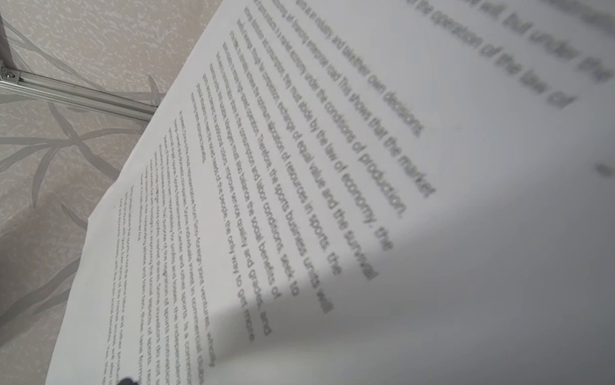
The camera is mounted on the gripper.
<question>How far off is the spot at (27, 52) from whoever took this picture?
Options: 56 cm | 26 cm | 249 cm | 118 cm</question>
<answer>56 cm</answer>
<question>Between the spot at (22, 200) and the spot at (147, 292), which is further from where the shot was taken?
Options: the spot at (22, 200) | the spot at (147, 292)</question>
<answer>the spot at (22, 200)</answer>
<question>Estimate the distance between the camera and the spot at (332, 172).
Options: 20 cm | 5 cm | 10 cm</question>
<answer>10 cm</answer>
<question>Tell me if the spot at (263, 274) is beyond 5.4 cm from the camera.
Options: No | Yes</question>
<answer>Yes</answer>
